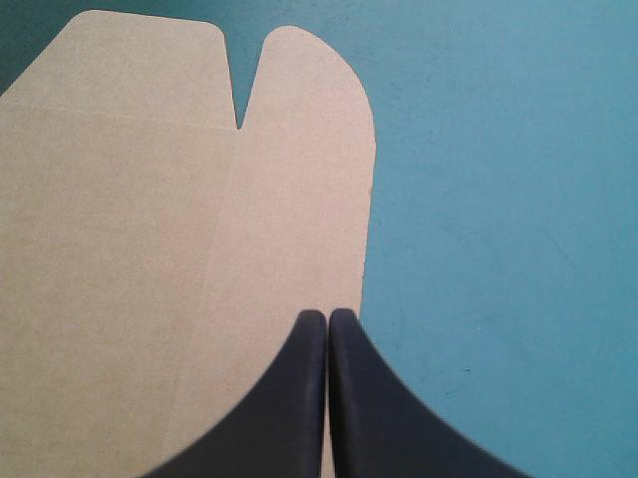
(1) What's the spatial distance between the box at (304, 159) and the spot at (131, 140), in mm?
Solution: Approximately 125 mm
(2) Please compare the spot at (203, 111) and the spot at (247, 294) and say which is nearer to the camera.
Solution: The spot at (247, 294)
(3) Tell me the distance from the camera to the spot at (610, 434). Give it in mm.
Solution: Approximately 287 mm
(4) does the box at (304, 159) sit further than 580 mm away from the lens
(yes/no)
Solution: No
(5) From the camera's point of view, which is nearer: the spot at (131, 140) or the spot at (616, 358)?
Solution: The spot at (616, 358)
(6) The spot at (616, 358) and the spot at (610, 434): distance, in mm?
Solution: Approximately 45 mm
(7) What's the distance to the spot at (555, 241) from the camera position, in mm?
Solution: Approximately 332 mm
